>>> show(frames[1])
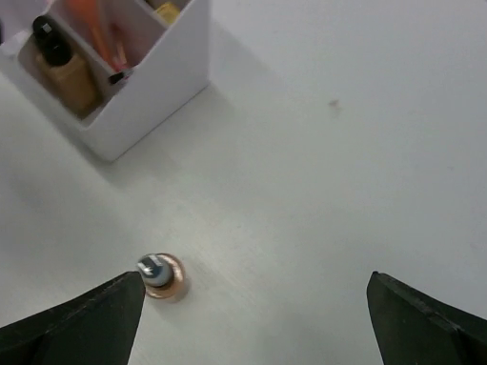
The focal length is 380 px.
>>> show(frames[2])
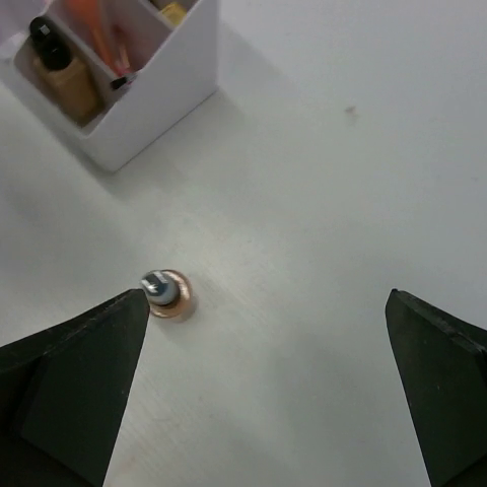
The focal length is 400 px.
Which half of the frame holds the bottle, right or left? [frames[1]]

Left.

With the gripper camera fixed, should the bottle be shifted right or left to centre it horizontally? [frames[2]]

Right.

